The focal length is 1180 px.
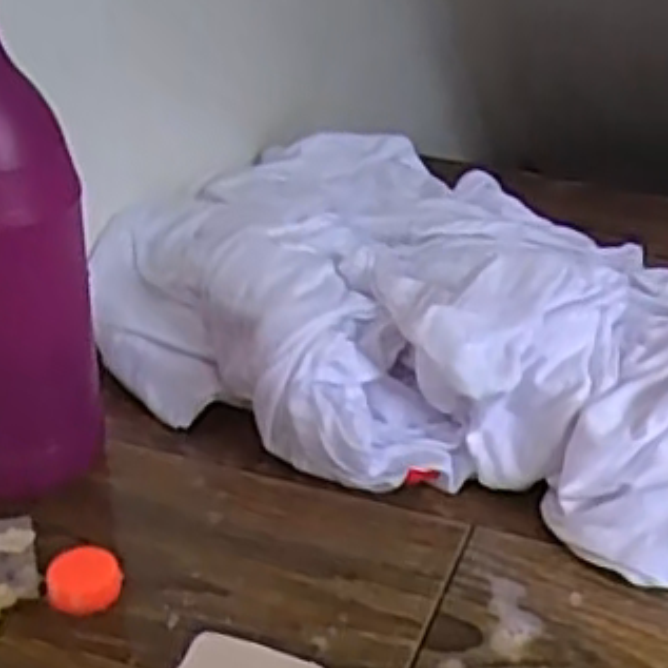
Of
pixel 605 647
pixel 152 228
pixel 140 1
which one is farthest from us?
pixel 140 1

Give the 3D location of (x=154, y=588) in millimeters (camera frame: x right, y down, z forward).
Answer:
(-80, 115, 533)

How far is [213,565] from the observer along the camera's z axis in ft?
1.768

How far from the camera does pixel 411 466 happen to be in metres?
0.584

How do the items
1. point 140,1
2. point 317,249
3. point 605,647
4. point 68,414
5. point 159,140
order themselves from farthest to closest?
point 159,140 > point 140,1 > point 317,249 > point 68,414 > point 605,647

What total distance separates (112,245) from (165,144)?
1.151 metres

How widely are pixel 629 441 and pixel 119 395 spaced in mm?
280

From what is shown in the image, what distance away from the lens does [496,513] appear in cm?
58.1

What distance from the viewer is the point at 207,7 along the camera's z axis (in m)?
1.567

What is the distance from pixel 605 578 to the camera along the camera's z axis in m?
0.536

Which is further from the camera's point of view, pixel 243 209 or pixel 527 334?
pixel 243 209

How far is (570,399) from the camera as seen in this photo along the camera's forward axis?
567 millimetres

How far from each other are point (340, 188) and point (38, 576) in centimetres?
37.6

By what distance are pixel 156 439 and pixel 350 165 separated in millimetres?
297

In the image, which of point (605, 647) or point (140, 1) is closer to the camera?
point (605, 647)

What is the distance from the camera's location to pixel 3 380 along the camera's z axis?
21.15 inches

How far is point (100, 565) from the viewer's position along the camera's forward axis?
1.730 feet

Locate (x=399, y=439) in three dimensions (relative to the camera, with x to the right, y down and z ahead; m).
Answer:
(0.033, 0.053, 0.589)

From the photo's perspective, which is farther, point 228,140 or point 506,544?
point 228,140

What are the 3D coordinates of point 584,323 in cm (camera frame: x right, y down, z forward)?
(12.6, -0.5, 58.5)

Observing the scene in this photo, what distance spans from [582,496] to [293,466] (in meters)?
0.148

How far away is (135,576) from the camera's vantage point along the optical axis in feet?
1.776

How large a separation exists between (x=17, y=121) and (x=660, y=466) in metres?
0.327
